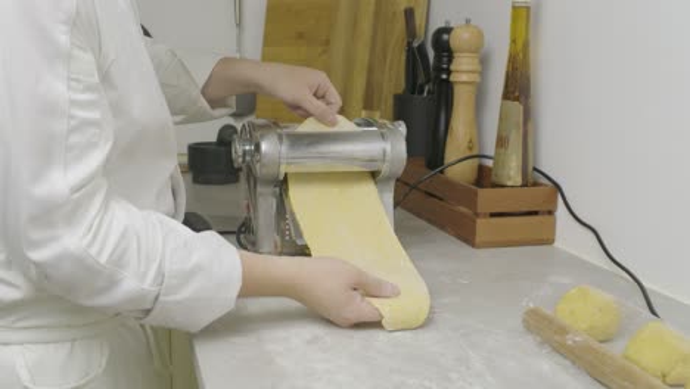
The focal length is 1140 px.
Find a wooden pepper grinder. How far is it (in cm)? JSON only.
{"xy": [465, 102], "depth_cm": 169.5}
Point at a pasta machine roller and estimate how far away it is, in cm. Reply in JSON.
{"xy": [307, 156], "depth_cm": 141.2}
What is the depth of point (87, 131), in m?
1.128
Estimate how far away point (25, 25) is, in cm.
109.4
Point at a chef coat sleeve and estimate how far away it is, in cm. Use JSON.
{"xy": [186, 81], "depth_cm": 160.5}
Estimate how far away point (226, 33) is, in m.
2.174
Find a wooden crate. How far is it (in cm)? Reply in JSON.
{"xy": [481, 208], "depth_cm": 157.2}
